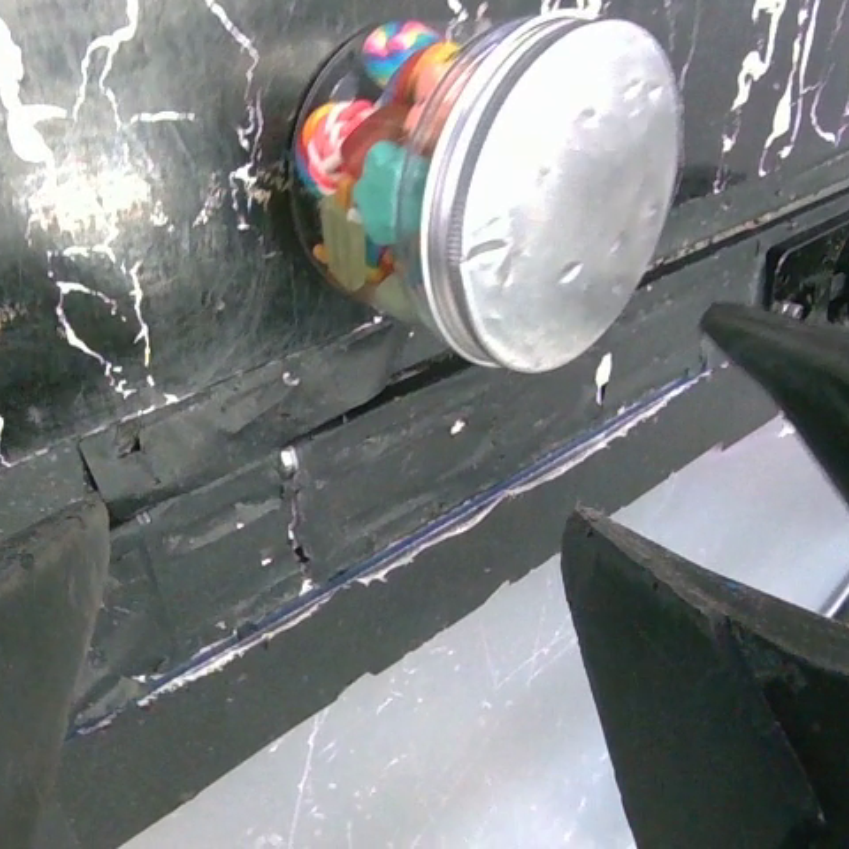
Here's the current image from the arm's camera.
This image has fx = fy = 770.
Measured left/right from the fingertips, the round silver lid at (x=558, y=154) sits 51 mm right.
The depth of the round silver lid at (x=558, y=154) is 171 mm.
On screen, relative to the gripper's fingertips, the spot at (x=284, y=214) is higher.
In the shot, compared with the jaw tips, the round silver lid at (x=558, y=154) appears higher.
